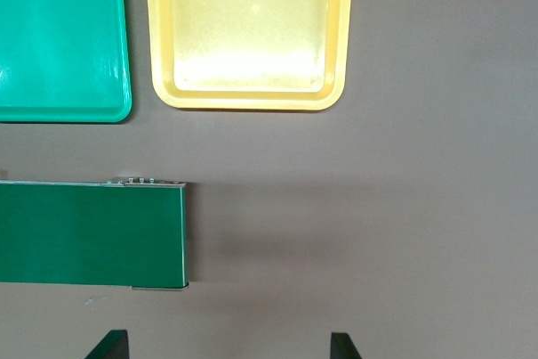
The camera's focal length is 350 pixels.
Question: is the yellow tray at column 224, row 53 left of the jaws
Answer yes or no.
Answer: yes

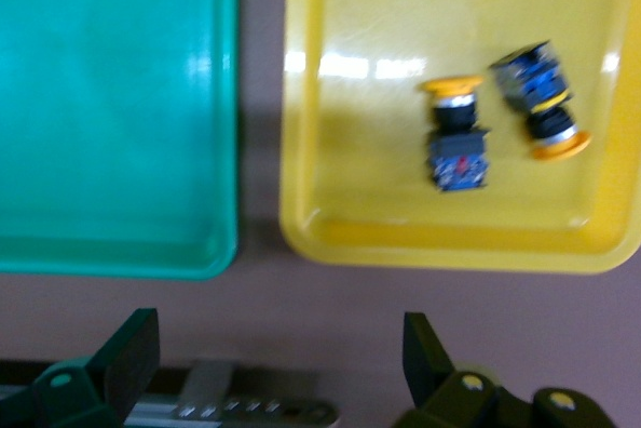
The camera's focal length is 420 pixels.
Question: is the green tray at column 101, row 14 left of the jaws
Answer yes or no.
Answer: yes

